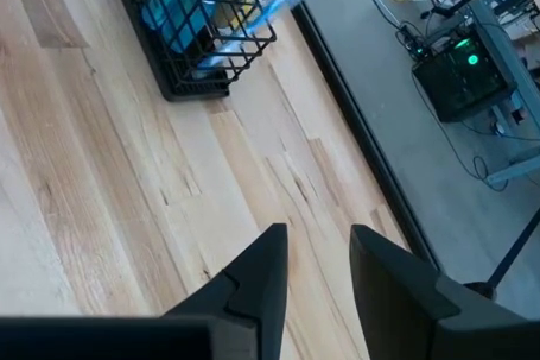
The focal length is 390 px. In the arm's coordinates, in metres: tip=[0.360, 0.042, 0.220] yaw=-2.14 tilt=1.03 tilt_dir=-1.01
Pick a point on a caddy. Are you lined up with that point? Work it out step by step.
Caddy: pixel (188, 30)
Going straight down, the gripper lands at: (106, 331)
Error right in the image ≈ 0.000 m
Error up in the image ≈ 0.254 m
Image right, in the arm's axes = (cos(yaw), sin(yaw)) = (cos(-2.14), sin(-2.14)) = (-0.539, -0.842)
Image up, in the arm's axes = (-sin(yaw), cos(yaw)) = (0.842, -0.539)
Move = error right × image right + error up × image up = 0.000 × (-0.539, -0.842) + 0.254 × (0.842, -0.539) = (0.214, -0.137) m
Goal = tip + move = (0.360, 0.042) + (0.214, -0.137) = (0.574, -0.095) m
Distance to move = √(0.214² + (-0.137)²) = 0.254 m
Lined up (within 0.02 m)? 0.254 ≥ 0.02, so no
